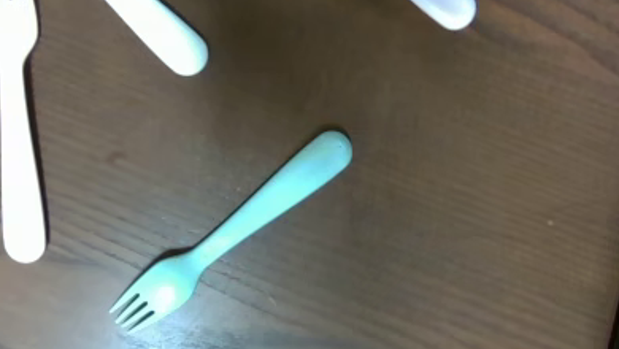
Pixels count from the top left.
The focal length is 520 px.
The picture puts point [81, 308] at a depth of 0.268 m.
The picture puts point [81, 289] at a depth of 0.268 m.
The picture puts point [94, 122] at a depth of 0.268 m.
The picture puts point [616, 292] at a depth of 0.309 m.
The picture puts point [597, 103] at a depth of 0.305 m.
